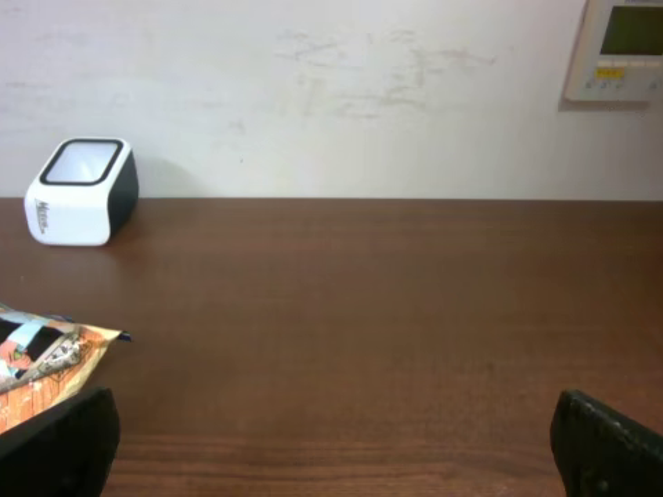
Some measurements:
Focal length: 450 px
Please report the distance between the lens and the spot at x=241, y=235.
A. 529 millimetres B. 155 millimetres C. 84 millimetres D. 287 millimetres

A. 529 millimetres

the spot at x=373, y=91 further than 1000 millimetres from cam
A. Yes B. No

B. No

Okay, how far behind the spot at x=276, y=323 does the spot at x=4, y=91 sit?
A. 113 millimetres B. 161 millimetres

B. 161 millimetres

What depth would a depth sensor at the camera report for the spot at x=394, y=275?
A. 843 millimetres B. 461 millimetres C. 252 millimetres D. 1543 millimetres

B. 461 millimetres

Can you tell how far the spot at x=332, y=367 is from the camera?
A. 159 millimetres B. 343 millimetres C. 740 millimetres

B. 343 millimetres

